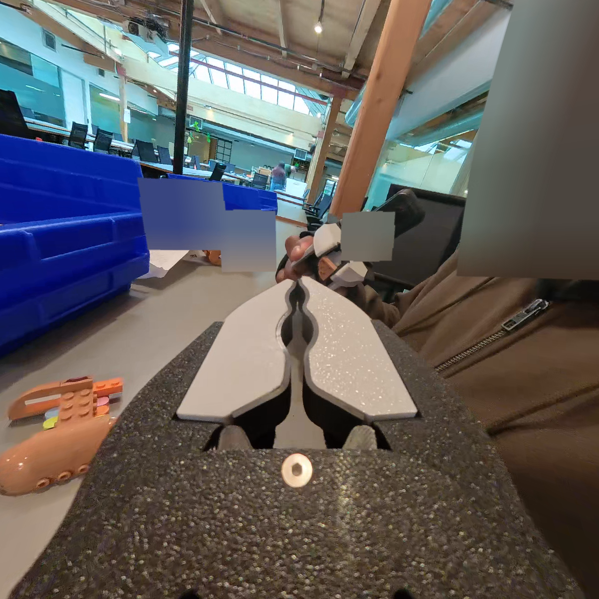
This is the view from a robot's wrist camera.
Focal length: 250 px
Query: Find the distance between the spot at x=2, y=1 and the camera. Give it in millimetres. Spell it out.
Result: four thousand four hundred ninety-six millimetres
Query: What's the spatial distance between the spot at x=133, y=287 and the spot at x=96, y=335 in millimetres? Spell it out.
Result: one hundred nine millimetres
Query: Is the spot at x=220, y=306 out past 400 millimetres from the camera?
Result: no
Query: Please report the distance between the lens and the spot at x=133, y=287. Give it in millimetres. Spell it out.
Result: three hundred thirty-two millimetres
